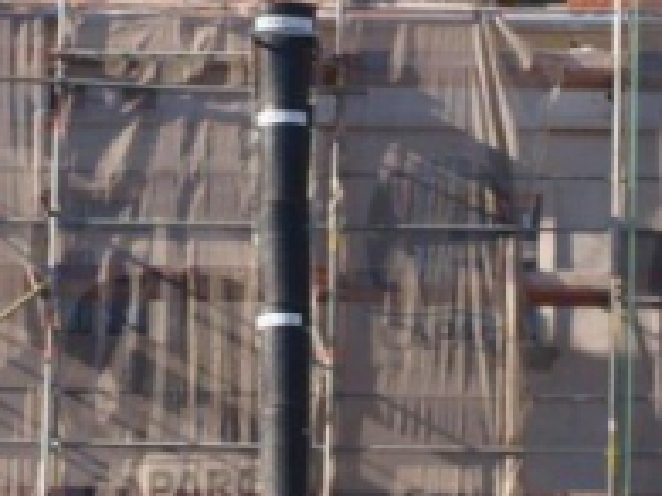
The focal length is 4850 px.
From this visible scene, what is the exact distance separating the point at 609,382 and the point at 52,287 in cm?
412

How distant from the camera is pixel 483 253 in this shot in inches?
1395

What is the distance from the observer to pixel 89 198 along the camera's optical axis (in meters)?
35.7

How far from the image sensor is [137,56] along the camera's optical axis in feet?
118

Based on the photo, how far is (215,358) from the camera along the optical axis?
3549 cm

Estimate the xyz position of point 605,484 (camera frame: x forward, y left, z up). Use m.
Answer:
(35.17, -2.00, -1.71)

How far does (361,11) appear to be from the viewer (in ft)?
118

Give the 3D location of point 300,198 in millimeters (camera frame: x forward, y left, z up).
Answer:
(34802, 219, 353)

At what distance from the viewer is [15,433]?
1394 inches

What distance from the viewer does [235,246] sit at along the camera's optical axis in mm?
35603

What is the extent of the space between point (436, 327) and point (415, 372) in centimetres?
35

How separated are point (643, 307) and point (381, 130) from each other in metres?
2.34

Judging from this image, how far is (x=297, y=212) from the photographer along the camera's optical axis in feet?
114

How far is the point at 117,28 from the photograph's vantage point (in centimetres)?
3608

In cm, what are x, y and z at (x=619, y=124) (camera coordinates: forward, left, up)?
(3547, -211, 91)

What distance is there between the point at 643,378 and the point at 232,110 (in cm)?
365

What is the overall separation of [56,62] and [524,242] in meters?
3.71

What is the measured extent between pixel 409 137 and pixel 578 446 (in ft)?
8.50
